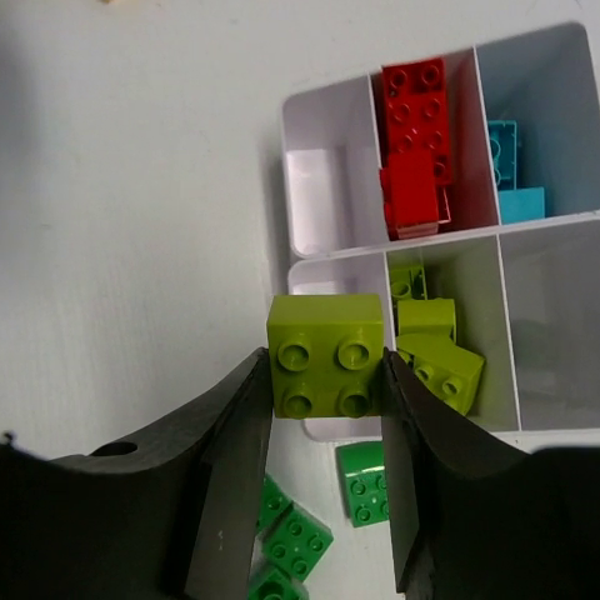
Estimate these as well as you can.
Q1. Using the usual image convention with the origin at the top-left corner, which has a greater row index: the green brick seen at (325, 338) or the dark green lego seen at (294, 546)?
A1. the dark green lego

Q2. For an observer way out past the dark green lego seen at (294, 546) and the green brick seen at (325, 338), facing the camera, which would be the background object, the dark green lego seen at (294, 546) or the green brick seen at (325, 338)?
A2. the green brick

